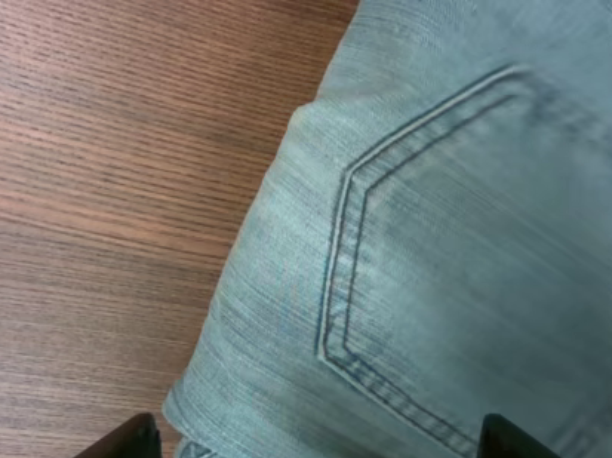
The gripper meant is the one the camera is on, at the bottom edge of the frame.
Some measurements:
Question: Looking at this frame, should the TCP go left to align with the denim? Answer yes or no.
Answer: No

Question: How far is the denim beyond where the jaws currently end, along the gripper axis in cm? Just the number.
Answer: 12.0

